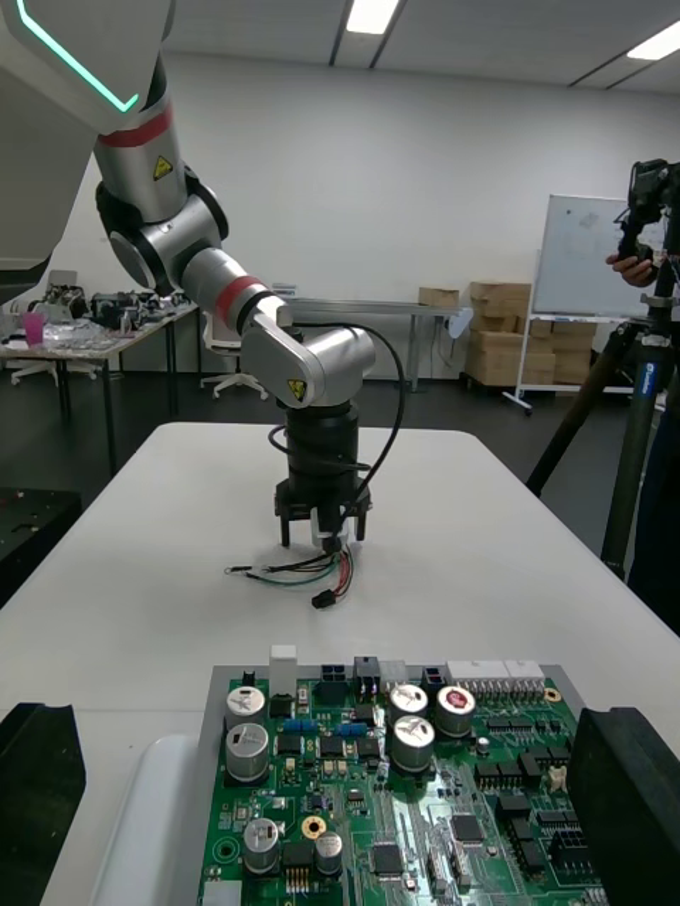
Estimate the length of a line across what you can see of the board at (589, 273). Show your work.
Actual span ~ 92.7 cm
Opposite edges: (588, 315), (593, 199)
Span in pixels = sqrt((593 - 588)**2 + (315 - 199)**2) = 116 px
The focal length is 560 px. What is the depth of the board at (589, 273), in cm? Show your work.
Depth = focal length * actual span / span in pixels = 560 * 92.7 / 116 = 447.5 cm
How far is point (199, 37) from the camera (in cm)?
439.5
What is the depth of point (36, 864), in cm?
8.2
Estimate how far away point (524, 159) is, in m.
5.070
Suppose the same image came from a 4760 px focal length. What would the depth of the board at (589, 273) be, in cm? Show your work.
Depth = focal length * actual span / span in pixels = 4760 * 92.7 / 116 = 3803.9 cm
